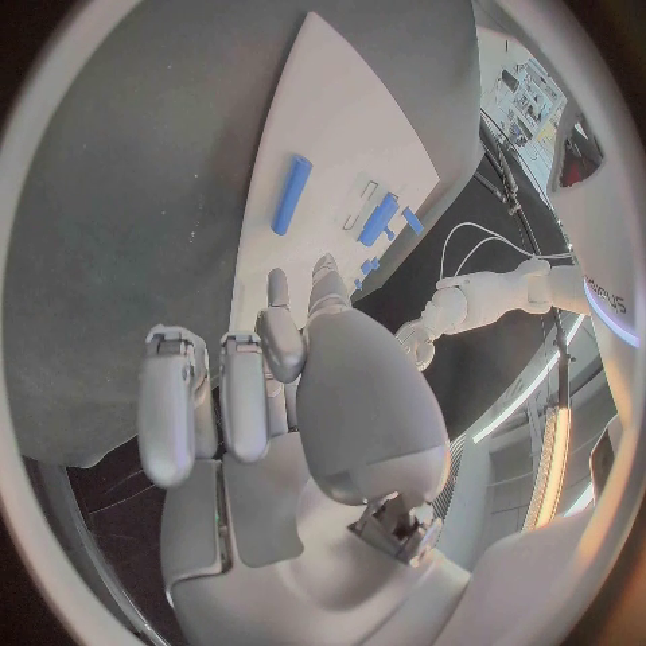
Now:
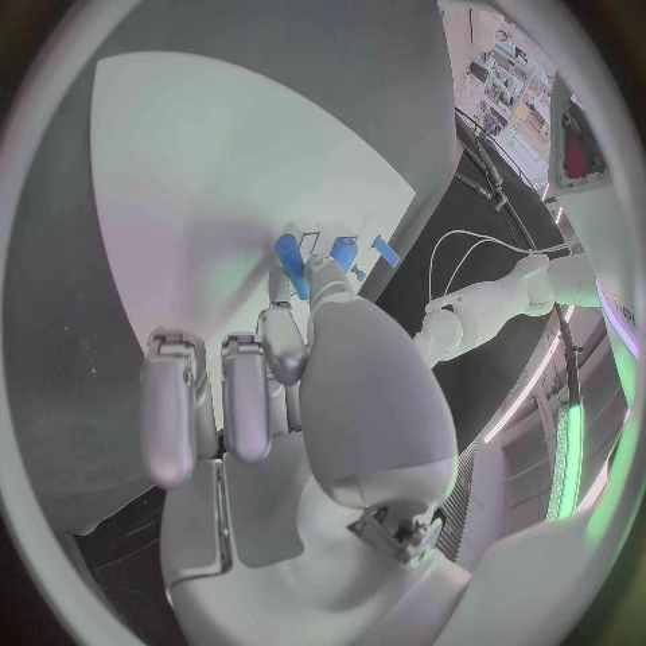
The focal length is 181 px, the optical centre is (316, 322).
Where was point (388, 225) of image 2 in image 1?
[415, 200]
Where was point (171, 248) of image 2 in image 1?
[299, 153]
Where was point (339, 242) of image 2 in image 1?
[387, 198]
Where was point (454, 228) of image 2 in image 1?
[468, 220]
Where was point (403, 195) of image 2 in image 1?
[429, 178]
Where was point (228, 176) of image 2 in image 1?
[343, 124]
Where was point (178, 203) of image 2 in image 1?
[315, 126]
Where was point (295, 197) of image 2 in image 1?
[369, 153]
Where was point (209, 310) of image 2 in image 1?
[297, 215]
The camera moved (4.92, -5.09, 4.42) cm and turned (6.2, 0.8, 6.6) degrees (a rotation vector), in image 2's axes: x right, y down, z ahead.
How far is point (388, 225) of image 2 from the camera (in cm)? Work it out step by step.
Same point in image 1: (415, 200)
Lens distortion: too large to triangulate
Estimated depth ≈ 27.7 cm
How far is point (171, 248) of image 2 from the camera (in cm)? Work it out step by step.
Same point in image 1: (299, 153)
Lens distortion: too large to triangulate
Estimated depth ≈ 7.1 cm
